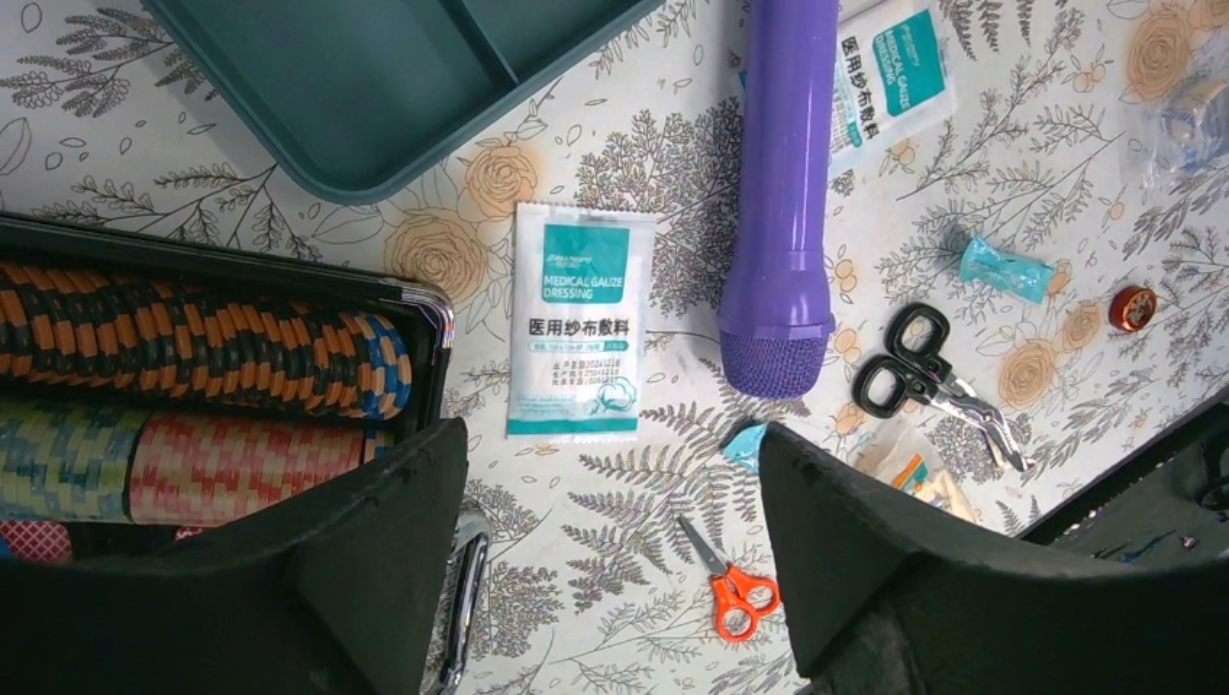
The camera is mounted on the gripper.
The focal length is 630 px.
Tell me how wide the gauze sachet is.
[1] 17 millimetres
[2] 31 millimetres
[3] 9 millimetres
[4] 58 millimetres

4

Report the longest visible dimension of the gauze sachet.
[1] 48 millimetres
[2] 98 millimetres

2

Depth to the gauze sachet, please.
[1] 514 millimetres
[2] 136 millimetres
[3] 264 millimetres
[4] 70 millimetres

3

